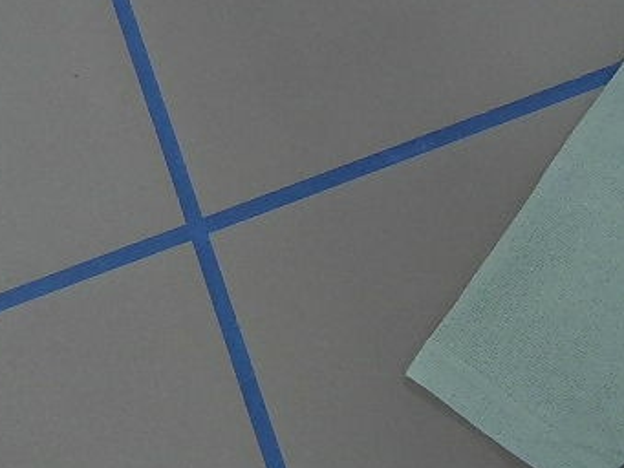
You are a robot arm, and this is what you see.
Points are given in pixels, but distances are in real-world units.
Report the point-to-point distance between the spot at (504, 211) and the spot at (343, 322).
10.9 cm.
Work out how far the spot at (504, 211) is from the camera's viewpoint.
47.0 cm.
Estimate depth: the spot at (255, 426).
47.4 cm.
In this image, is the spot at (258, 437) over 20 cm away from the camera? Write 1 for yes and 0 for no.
1
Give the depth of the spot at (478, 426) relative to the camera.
45.8 cm.
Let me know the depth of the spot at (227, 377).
47.9 cm.
